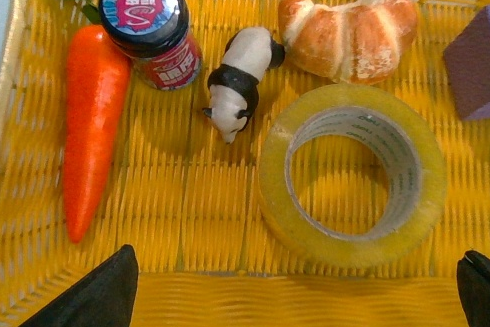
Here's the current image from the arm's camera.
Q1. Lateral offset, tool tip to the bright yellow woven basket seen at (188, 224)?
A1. Looks like 5.4 centimetres to the left.

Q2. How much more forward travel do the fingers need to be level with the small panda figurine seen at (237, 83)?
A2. 16.0 centimetres or so.

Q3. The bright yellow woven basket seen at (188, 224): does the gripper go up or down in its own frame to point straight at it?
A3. It's down.

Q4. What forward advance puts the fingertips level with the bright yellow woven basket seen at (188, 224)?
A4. Roughly 13.7 centimetres ahead of the tips.

